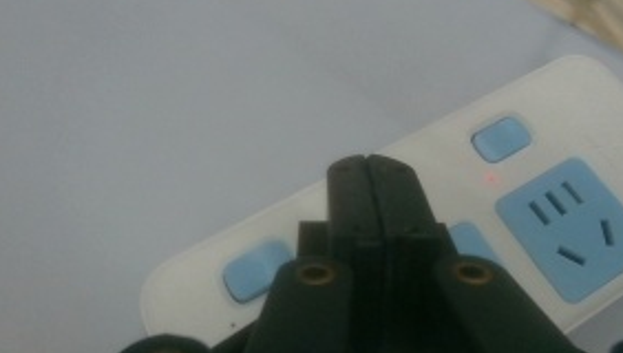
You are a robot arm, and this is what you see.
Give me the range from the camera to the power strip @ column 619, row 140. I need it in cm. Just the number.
14.8

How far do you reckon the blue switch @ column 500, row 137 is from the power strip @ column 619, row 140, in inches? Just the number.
1.5

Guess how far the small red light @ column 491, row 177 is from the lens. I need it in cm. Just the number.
14.3

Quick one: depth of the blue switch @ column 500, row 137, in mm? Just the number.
149

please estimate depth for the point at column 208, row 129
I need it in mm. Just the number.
186

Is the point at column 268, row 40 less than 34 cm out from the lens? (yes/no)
yes

